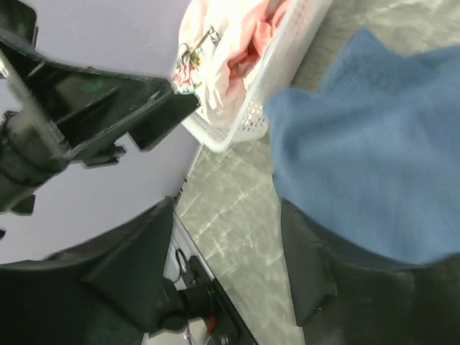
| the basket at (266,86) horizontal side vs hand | right |
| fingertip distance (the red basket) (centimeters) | Not in view. |
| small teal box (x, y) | Small teal box not visible. |
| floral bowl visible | No. |
